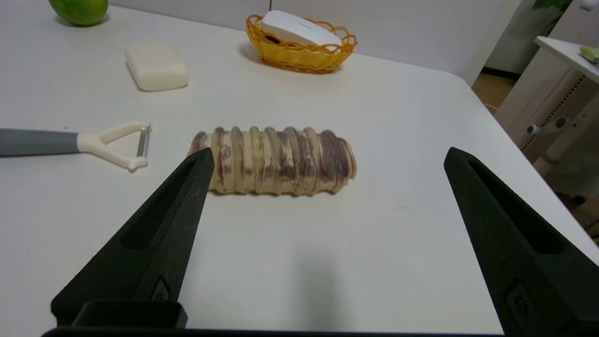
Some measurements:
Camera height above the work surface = 8.1 inches
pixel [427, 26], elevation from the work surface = 2.8 inches
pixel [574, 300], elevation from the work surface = 6.1 inches
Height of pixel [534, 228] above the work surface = 6.0 inches
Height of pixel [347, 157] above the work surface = 1.4 inches
